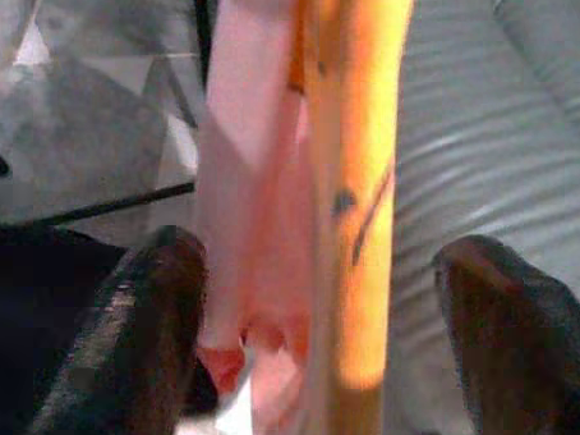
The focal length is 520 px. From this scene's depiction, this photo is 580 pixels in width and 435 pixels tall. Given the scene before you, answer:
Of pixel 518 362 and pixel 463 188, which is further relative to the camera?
pixel 463 188

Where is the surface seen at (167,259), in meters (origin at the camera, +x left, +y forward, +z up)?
(0.019, 0.082, -0.007)

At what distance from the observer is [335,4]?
6.7 centimetres

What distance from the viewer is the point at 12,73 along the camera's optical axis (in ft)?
3.19

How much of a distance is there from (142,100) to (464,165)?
0.69m

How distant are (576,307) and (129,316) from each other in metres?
0.06

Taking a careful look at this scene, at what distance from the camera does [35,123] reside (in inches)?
36.57

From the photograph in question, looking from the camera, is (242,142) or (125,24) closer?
(242,142)

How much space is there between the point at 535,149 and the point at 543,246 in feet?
0.33

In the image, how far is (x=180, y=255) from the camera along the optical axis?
8.6 centimetres

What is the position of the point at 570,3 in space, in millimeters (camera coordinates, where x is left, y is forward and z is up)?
(-325, 605, 248)

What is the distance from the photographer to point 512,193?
456mm

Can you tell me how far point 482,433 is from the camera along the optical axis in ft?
0.27

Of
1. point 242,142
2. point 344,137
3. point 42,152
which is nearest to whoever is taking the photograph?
point 344,137

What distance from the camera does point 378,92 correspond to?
0.219 feet

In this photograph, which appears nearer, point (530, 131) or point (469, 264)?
point (469, 264)

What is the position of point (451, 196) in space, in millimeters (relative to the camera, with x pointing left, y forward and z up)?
(-142, 459, 19)

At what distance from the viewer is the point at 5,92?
3.116 feet

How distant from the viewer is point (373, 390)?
7.8cm

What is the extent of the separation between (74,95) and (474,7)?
73.7 cm

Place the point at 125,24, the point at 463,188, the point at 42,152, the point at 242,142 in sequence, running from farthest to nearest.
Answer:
the point at 125,24
the point at 42,152
the point at 463,188
the point at 242,142

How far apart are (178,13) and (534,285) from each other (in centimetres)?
112.2

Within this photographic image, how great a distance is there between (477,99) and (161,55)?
70.9cm
